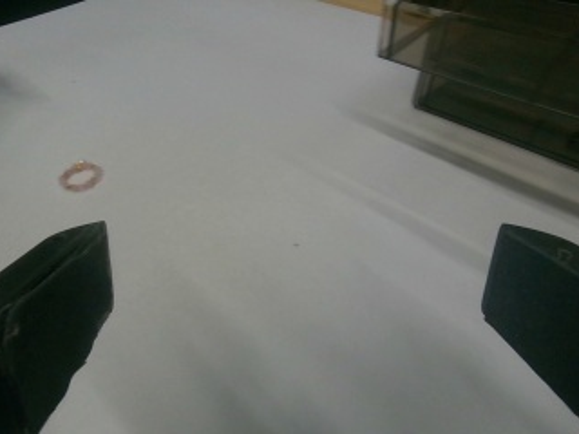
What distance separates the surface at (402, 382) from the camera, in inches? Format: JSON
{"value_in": 6.5}
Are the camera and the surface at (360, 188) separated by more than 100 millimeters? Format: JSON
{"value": true}
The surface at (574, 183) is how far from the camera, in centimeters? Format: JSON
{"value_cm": 24.8}
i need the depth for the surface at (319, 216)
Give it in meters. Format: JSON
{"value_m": 0.231}
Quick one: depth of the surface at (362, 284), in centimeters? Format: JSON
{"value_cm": 19.8}
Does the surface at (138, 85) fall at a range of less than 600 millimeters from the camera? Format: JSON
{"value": true}
